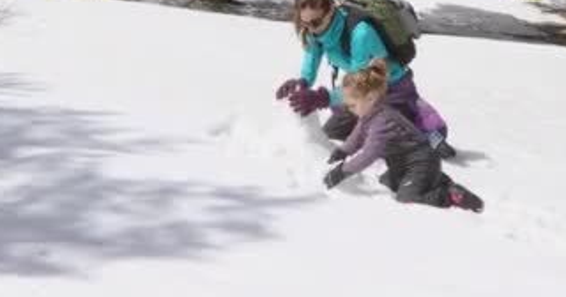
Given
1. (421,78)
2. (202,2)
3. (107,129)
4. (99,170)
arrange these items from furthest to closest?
(202,2)
(421,78)
(107,129)
(99,170)

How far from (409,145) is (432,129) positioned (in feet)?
3.70

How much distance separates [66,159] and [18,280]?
1258mm

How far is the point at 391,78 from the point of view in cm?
502

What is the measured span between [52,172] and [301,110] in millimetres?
1561

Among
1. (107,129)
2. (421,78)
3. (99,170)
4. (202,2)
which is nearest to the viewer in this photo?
(99,170)

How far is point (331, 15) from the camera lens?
489 cm

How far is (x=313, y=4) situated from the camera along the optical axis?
15.7ft

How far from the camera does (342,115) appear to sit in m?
5.33

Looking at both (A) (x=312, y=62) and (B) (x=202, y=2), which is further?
(B) (x=202, y=2)

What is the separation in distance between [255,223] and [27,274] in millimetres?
910

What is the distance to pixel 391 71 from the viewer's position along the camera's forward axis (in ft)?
16.5

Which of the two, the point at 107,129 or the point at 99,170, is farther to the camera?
the point at 107,129

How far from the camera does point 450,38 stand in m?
12.0

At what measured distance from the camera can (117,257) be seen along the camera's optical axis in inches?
115

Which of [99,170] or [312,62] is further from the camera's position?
[312,62]

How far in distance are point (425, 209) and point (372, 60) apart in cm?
88

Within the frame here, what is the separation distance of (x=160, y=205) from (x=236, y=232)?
0.33m

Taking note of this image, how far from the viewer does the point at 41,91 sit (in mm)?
5187

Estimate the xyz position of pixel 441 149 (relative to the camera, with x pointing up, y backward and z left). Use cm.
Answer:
(-1, -567, -92)

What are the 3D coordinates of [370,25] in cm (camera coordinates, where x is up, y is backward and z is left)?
(61, -485, -44)

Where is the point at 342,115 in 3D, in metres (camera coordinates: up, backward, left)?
(0.18, -5.33, -0.32)

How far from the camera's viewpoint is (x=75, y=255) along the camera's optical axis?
9.55ft
